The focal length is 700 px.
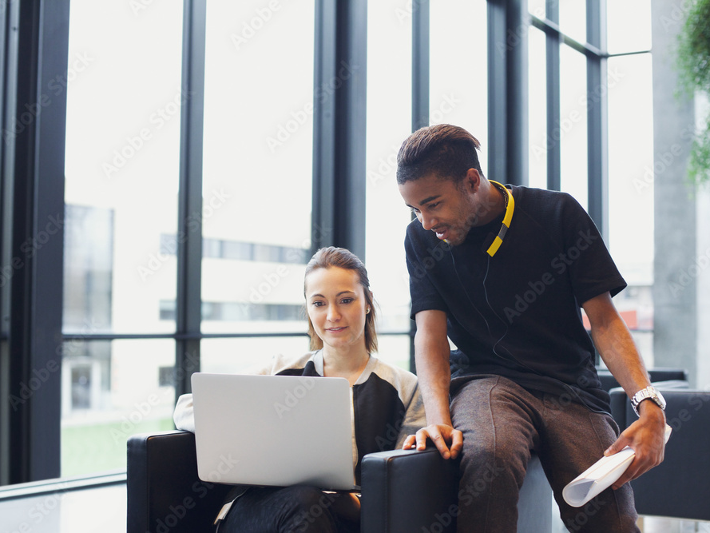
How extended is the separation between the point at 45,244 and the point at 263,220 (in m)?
1.50

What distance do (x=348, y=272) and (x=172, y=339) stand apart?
2.25 m

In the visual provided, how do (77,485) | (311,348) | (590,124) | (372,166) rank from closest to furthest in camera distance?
(311,348)
(77,485)
(372,166)
(590,124)

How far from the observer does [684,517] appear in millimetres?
2712

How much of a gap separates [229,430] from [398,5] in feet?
14.8

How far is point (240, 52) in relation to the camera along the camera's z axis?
4.39 meters

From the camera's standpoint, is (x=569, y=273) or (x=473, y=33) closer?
(x=569, y=273)

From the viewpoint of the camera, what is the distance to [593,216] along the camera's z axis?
7510mm

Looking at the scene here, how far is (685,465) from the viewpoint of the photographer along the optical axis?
275 centimetres

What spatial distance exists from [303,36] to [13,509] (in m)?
3.31

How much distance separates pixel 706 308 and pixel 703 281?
24 cm

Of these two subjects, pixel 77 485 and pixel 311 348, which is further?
pixel 77 485

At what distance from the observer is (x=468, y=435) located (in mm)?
1522

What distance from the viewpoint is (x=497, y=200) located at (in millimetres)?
1802

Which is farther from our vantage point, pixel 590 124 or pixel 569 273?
pixel 590 124

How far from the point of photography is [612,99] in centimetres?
749

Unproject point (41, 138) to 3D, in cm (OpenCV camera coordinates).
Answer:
(-145, -59, 328)

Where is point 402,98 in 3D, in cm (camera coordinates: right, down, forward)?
(36, -127, 535)

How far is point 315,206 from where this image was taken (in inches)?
188

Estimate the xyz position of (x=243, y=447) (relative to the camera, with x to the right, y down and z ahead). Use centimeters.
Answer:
(-25, 41, 158)

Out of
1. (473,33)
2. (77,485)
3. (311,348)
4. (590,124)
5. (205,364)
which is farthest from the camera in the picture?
(590,124)

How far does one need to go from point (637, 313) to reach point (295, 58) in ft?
14.1

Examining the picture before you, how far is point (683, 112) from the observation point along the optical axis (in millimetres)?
6465
